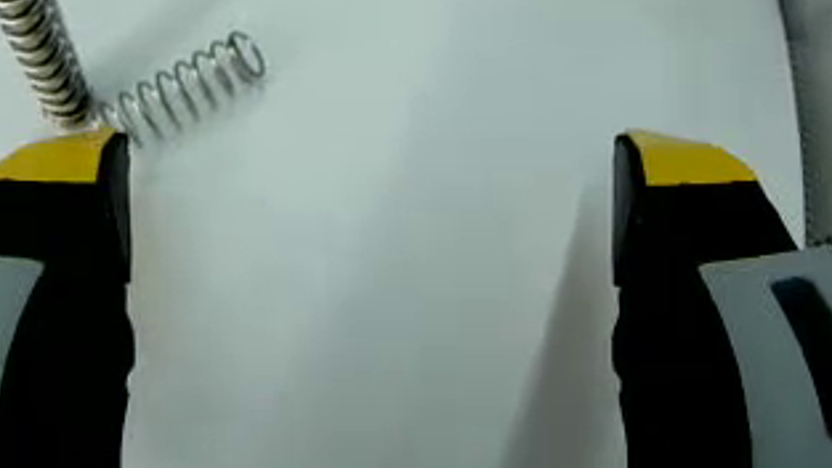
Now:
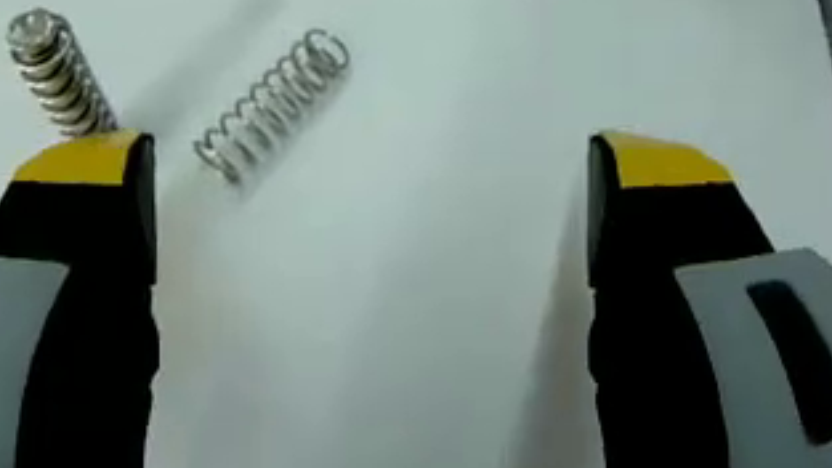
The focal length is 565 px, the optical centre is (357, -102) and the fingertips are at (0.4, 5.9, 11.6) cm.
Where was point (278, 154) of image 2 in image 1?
[245, 129]
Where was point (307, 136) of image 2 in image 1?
[273, 114]
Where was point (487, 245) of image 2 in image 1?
[470, 243]
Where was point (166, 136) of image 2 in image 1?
[132, 102]
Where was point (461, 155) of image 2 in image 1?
[423, 140]
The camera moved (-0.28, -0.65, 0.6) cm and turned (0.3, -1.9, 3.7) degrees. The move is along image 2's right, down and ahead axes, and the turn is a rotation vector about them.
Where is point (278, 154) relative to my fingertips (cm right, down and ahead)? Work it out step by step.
In image 1: (245, 129)
Lens distortion: too large to triangulate
Estimated depth: about 14.1 cm
Right of the camera: about -2.1 cm
Down from the camera: about 7.0 cm
Offset = (right, down, depth) - fingertips = (-2.1, 7.0, 14.1) - (0.4, 5.9, 11.6) = (-2.5, 1.1, 2.5) cm
If I closed now, would that point be between the fingertips? no
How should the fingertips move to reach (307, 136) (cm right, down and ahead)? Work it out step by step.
In image 1: (273, 114)
Lens distortion: too large to triangulate
Estimated depth: about 14.6 cm
Right of the camera: about -1.4 cm
Down from the camera: about 6.6 cm
Offset = (right, down, depth) - fingertips = (-1.4, 6.6, 14.6) - (0.4, 5.9, 11.6) = (-1.8, 0.7, 3.0) cm
If I closed now, would that point be between the fingertips? no
